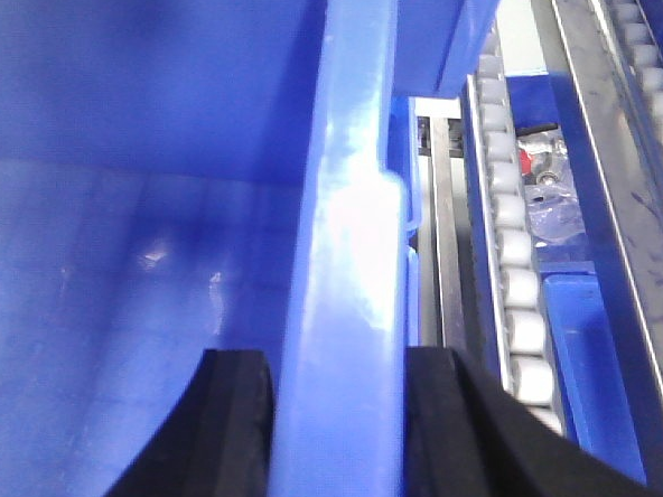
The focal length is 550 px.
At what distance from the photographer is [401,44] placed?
222 millimetres

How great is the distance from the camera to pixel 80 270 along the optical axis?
0.286 m

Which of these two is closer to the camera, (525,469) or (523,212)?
(525,469)

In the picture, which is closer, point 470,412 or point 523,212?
point 470,412

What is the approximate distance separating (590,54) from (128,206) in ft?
1.464

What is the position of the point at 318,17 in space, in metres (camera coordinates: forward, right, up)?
(0.207, -0.005, 0.088)

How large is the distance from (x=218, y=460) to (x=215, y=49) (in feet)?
0.604

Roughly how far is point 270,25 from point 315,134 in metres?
0.106

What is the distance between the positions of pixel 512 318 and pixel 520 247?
6.4 cm

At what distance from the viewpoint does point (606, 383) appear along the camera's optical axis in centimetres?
87.0

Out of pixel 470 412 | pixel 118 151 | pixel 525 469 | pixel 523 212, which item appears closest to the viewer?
pixel 525 469

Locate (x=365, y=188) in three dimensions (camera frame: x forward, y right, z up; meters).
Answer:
(0.116, 0.007, 0.013)

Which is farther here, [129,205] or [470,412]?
[129,205]

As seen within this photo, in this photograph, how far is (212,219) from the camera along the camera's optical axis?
300 mm

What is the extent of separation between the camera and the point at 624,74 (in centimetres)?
48.9

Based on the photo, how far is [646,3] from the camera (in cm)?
55.7

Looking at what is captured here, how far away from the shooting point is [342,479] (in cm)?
9.1

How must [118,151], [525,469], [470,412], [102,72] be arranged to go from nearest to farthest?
1. [525,469]
2. [470,412]
3. [102,72]
4. [118,151]

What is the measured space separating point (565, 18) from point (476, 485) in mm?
600

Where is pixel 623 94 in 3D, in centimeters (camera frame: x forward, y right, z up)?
(47.4, 24.9, 13.2)

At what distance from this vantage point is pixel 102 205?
11.93 inches

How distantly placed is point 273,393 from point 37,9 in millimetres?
188

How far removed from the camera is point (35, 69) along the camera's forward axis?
24.2 cm
